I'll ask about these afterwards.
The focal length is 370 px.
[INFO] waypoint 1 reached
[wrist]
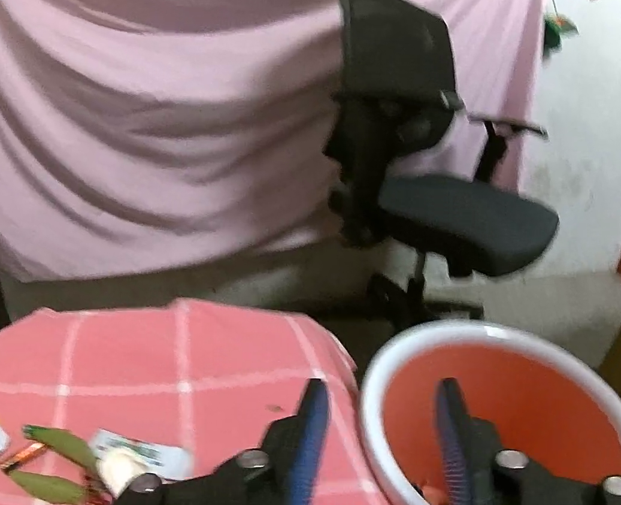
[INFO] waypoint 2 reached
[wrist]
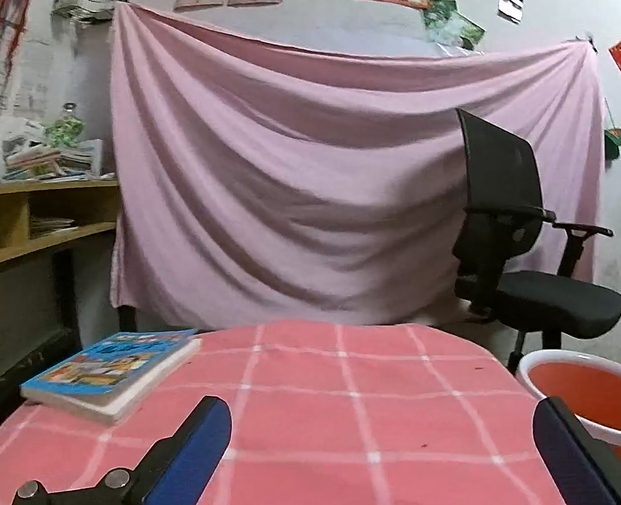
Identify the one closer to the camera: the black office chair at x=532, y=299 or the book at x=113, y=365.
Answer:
The book.
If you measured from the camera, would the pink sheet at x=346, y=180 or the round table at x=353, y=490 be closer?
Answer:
The round table.
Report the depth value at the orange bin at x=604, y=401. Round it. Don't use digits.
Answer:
Seventeen inches.
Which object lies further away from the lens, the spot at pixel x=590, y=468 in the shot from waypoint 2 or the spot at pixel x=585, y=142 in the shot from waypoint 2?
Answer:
The spot at pixel x=585, y=142 in the shot from waypoint 2.
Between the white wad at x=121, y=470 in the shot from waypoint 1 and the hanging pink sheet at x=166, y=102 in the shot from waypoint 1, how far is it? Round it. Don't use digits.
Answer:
Thirty-three inches.
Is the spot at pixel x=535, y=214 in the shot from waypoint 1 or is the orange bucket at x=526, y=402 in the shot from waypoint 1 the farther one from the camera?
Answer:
The spot at pixel x=535, y=214 in the shot from waypoint 1.
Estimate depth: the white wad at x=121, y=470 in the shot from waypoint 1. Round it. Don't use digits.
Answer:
Six inches.
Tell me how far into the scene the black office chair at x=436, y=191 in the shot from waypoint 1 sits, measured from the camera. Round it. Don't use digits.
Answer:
Thirty inches.
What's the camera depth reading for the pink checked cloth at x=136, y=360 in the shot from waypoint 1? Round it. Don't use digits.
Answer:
Ten inches.
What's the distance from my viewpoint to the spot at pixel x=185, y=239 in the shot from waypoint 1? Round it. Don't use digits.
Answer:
Thirty-eight inches.
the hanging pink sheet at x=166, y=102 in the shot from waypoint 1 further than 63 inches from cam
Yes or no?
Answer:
No.
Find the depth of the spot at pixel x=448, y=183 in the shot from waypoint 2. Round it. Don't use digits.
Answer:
Forty-five inches.
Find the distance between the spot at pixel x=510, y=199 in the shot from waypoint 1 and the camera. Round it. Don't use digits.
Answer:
Thirty-one inches.
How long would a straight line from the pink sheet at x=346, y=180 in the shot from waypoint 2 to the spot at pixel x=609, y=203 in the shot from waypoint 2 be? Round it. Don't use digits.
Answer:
Forty-seven inches.
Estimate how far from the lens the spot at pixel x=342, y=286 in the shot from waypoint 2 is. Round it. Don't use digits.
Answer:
Forty-six inches.
